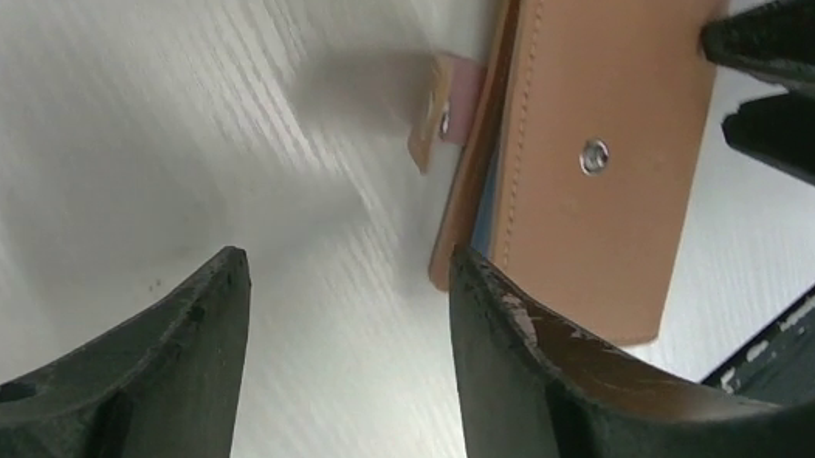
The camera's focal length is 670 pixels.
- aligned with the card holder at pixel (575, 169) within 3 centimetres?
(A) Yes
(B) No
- B
